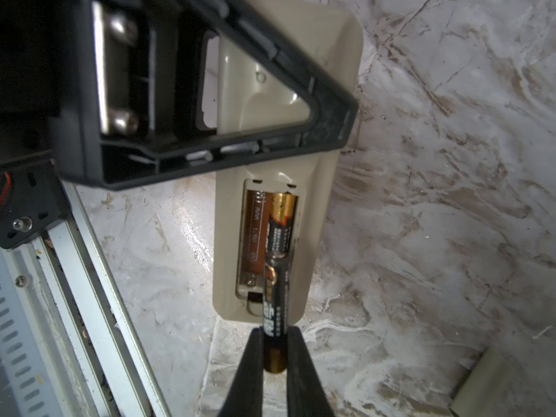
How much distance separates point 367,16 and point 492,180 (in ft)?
0.568

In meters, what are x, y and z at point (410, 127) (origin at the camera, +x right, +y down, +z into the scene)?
(0.116, -0.066, 0.205)

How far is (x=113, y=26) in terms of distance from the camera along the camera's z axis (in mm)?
55

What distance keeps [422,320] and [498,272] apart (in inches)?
2.85

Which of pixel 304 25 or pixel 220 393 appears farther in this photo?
pixel 220 393

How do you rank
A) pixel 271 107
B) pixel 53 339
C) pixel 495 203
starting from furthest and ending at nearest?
pixel 53 339 → pixel 495 203 → pixel 271 107

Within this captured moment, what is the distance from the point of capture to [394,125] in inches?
8.11

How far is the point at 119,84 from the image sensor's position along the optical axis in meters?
0.062

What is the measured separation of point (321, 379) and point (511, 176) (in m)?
0.226

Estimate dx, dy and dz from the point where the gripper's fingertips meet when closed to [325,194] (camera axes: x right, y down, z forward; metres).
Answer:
(0.021, -0.055, 0.001)

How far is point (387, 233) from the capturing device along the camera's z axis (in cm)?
20.2

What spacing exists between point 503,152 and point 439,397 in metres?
0.197

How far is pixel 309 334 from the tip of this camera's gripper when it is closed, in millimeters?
123

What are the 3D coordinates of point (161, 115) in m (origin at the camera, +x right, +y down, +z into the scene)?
(-0.036, -0.027, 0.072)

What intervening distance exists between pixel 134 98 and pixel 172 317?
0.646 ft

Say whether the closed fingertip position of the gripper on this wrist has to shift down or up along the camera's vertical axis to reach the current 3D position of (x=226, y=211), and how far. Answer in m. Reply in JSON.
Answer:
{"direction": "up", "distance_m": 0.048}

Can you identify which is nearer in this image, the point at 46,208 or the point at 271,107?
the point at 271,107

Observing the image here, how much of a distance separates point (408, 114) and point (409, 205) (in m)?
0.074

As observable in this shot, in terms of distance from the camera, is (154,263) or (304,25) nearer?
(304,25)

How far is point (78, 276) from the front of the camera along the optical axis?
221mm

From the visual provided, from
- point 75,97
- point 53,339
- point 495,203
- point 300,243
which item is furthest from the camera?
point 53,339

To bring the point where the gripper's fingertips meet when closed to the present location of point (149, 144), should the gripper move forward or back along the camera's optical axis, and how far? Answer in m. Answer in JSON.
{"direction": "back", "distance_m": 0.026}

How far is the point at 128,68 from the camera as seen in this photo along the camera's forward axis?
63 mm

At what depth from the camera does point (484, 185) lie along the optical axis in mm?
199

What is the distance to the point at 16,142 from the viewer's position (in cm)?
6.0

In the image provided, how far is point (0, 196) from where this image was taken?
218 mm

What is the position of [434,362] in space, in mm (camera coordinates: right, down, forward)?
(128, 118, 195)
